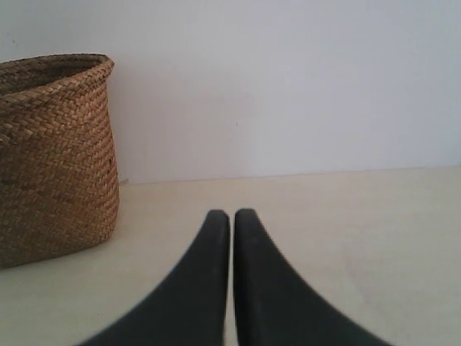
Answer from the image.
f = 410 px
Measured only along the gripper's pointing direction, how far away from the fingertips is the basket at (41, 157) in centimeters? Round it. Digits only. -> 34
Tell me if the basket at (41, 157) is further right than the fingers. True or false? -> False
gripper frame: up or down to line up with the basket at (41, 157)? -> down
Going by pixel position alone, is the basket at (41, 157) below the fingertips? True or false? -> False
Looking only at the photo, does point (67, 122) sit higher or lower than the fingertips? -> Higher
